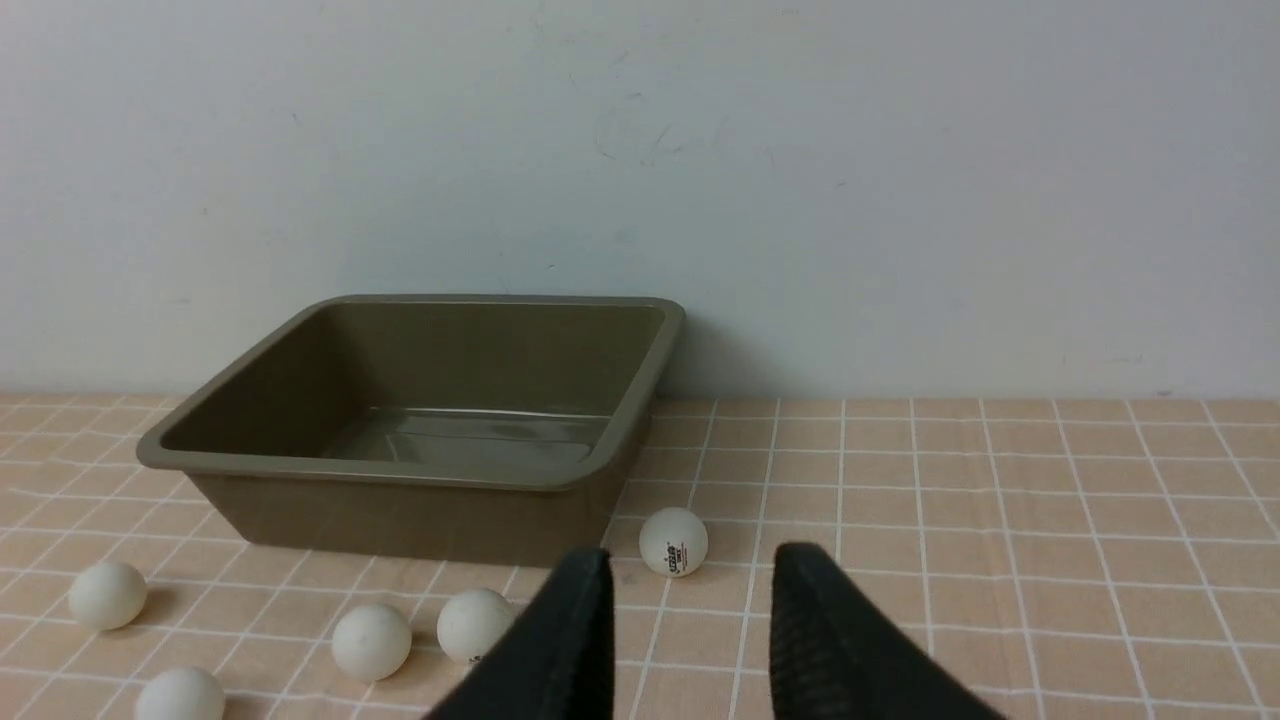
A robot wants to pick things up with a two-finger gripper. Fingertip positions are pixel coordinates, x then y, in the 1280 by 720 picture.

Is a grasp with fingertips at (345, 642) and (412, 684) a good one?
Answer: Yes

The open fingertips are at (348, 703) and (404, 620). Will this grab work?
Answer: Yes

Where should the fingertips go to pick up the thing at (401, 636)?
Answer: [[327, 676], [413, 677]]

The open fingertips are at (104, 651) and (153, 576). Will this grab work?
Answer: No

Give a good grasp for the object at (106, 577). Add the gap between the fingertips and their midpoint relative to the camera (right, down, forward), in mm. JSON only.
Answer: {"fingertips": [[59, 619], [164, 617]], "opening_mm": 68, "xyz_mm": [-323, 143, 537]}

